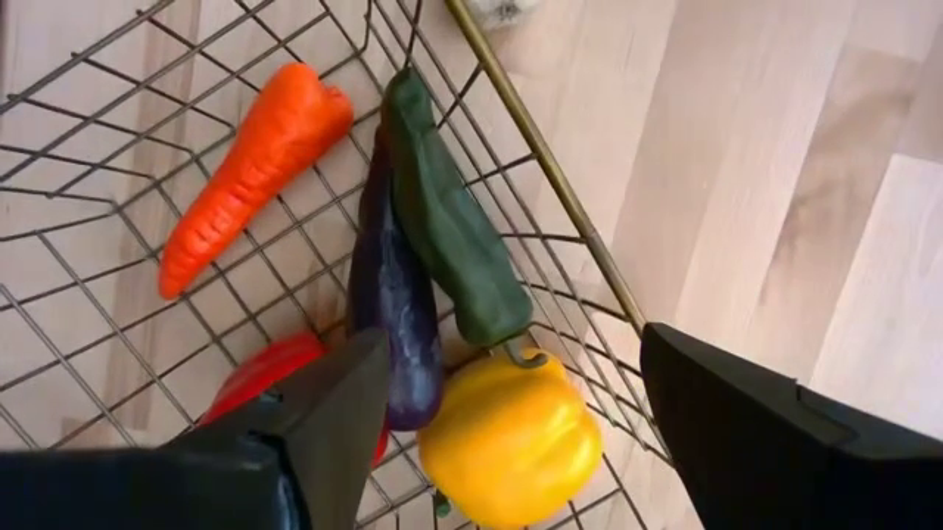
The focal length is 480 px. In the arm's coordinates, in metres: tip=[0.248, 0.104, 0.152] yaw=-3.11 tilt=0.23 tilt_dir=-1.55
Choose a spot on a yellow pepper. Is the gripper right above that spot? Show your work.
Yellow pepper: at (507, 440)
Spot straight below the gripper: (497, 279)
Offset right in the image ≈ 0.005 m
Offset up in the image ≈ -0.069 m
Image right, in the arm's axes = (cos(yaw), sin(yaw)) = (cos(-3.11), sin(-3.11)) = (-1.000, -0.032)
Image up, in the arm's axes = (-sin(yaw), cos(yaw)) = (0.032, -1.000)
Move = offset right * image right + offset up * image up = 0.005 * (-1.000, -0.032) + (-0.069) * (0.032, -1.000) = (-0.007, 0.069) m
Goal = tip + move = (0.248, 0.104) + (-0.007, 0.069) = (0.241, 0.173) m
Length of the move = sqrt((-0.007)^2 + 0.069^2) = 0.069 m
Lined up (within 0.02 m)? 0.069 >= 0.02, so no
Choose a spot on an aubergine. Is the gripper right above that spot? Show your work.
Aubergine: at (394, 318)
Spot straight below the gripper: (497, 279)
Offset right in the image ≈ -0.045 m
Offset up in the image ≈ -0.017 m
Image right, in the arm's axes = (cos(yaw), sin(yaw)) = (cos(-3.11), sin(-3.11)) = (-1.000, -0.032)
Image up, in the arm's axes = (-sin(yaw), cos(yaw)) = (0.032, -1.000)
Move = offset right * image right + offset up * image up = -0.045 * (-1.000, -0.032) + (-0.017) * (0.032, -1.000) = (0.044, 0.018) m
Goal = tip + move = (0.248, 0.104) + (0.044, 0.018) = (0.292, 0.122) m
Length of the move = sqrt(0.044^2 + 0.018^2) = 0.048 m
Lined up (within 0.02 m)? 0.048 >= 0.02, so no
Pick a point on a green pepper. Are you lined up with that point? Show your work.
Green pepper: at (448, 234)
Spot straight below the gripper: (497, 279)
Offset right in the image ≈ -0.020 m
Offset up in the image ≈ 0.019 m
Image right, in the arm's axes = (cos(yaw), sin(yaw)) = (cos(-3.11), sin(-3.11)) = (-1.000, -0.032)
Image up, in the arm's axes = (-sin(yaw), cos(yaw)) = (0.032, -1.000)
Move = offset right * image right + offset up * image up = -0.020 * (-1.000, -0.032) + 0.019 * (0.032, -1.000) = (0.021, -0.018) m
Goal = tip + move = (0.248, 0.104) + (0.021, -0.018) = (0.269, 0.086) m
Length of the move = sqrt(0.021^2 + (-0.018)^2) = 0.028 m
Lined up (within 0.02 m)? 0.028 >= 0.02, so no
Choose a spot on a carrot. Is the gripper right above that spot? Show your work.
Carrot: at (242, 155)
Spot straight below the gripper: (497, 279)
Offset right in the image ≈ -0.117 m
Offset up in the image ≈ 0.054 m
Image right, in the arm's axes = (cos(yaw), sin(yaw)) = (cos(-3.11), sin(-3.11)) = (-1.000, -0.032)
Image up, in the arm's axes = (-sin(yaw), cos(yaw)) = (0.032, -1.000)
Move = offset right * image right + offset up * image up = -0.117 * (-1.000, -0.032) + 0.054 * (0.032, -1.000) = (0.119, -0.050) m
Goal = tip + move = (0.248, 0.104) + (0.119, -0.050) = (0.367, 0.054) m
Length of the move = sqrt(0.119^2 + (-0.050)^2) = 0.129 m
Lined up (within 0.02 m)? 0.129 >= 0.02, so no
